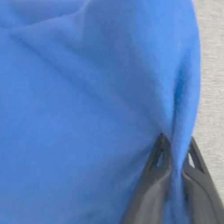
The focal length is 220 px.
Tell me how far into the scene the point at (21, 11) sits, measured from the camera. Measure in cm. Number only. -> 15.6
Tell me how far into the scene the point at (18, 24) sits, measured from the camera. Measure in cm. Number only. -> 15.4
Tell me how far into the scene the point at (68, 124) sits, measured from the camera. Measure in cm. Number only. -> 14.1
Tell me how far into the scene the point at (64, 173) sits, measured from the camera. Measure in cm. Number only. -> 14.1
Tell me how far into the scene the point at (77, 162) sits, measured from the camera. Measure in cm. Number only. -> 13.9
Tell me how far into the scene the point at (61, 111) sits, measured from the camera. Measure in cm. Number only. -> 14.2
